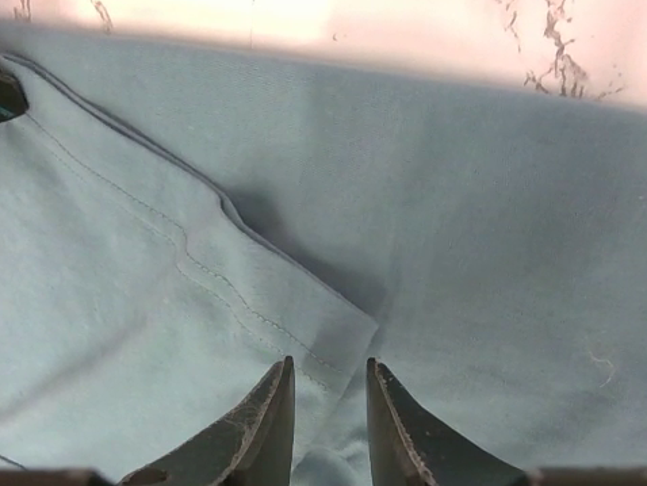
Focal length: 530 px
The lateral correction needed for the cloth at pixel 556,264 is to the right.
Depth-wise, along the approach, the cloth at pixel 556,264 lies in front of the fingers by 2.1 cm.
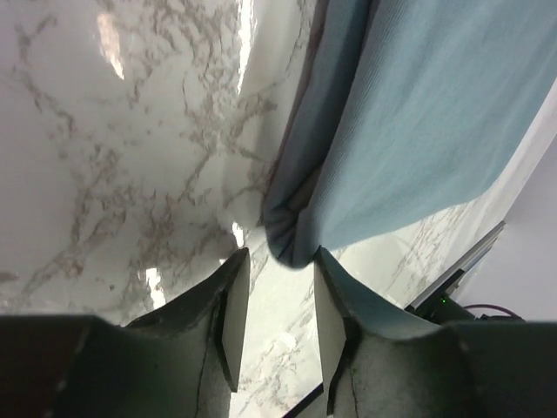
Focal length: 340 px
The lateral correction needed for the blue-grey cloth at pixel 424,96 is to the right.
Depth-wise, along the approach, the blue-grey cloth lies in front of the fingers by 6.4 cm.
